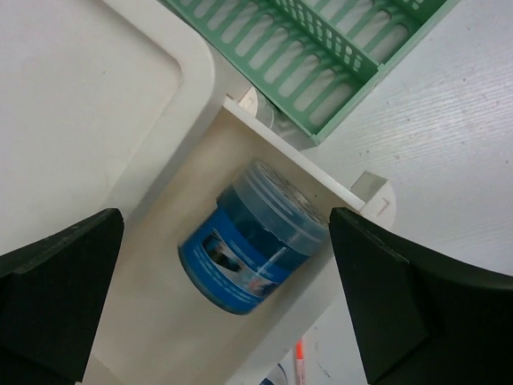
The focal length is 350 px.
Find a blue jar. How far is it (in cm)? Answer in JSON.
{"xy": [253, 238], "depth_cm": 18.0}
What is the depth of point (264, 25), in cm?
40.0
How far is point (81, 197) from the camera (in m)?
0.185
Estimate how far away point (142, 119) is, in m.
0.175
